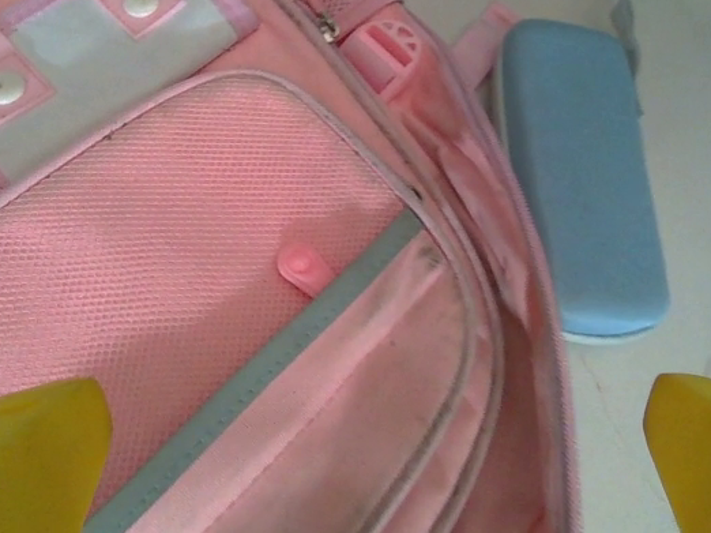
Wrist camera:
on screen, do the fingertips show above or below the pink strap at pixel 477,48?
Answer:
Below.
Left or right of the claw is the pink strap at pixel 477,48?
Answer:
right
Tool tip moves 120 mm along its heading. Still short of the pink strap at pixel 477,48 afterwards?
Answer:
Yes.
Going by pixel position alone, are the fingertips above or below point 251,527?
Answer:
Above.
